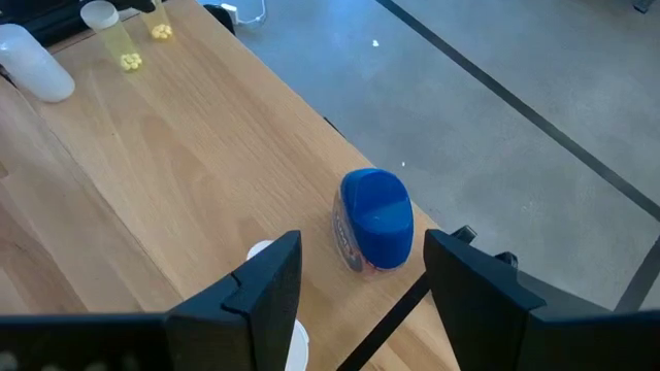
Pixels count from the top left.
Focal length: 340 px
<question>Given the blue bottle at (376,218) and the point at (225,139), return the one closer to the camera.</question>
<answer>blue bottle at (376,218)</answer>
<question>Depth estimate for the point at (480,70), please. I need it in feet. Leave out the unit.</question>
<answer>5.9</answer>
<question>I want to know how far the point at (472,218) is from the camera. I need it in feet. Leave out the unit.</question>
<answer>4.7</answer>
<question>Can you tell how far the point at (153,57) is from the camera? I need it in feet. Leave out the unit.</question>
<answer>1.1</answer>
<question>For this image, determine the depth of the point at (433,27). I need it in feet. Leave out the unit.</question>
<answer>6.3</answer>
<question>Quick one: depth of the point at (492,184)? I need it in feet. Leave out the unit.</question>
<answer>4.9</answer>
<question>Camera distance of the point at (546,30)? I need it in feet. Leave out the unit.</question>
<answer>6.6</answer>
